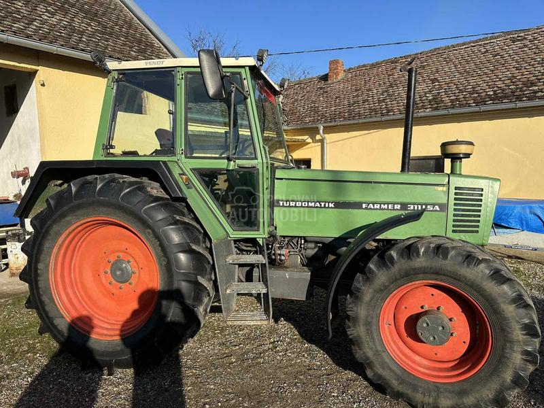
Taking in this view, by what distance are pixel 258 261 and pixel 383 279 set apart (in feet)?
3.06

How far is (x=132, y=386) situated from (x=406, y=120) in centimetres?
346

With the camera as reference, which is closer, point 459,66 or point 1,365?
point 1,365

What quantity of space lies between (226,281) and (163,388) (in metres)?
0.83

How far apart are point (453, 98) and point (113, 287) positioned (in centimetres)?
946

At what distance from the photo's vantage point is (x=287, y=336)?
10.6 ft

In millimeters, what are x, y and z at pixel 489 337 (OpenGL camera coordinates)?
(1317, -810, -2188)

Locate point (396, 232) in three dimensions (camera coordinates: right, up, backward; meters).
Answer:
(0.99, -0.23, -2.86)

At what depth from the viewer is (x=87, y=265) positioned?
9.41 feet

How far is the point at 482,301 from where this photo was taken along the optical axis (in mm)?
2156

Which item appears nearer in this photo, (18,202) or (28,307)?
(28,307)

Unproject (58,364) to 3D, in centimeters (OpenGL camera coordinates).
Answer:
(-164, -123, -278)

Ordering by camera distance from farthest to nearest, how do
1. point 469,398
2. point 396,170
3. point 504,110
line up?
point 396,170
point 504,110
point 469,398

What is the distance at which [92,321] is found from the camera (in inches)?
108

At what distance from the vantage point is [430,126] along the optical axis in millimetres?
9758

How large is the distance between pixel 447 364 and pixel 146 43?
8615 millimetres

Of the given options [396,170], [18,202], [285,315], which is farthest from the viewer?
[396,170]

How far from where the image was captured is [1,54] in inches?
228

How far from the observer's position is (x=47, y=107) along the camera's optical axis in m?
6.43

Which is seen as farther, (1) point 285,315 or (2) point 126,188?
(1) point 285,315

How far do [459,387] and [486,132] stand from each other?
337 inches

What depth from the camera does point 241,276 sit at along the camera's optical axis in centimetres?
306

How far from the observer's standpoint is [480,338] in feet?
7.44
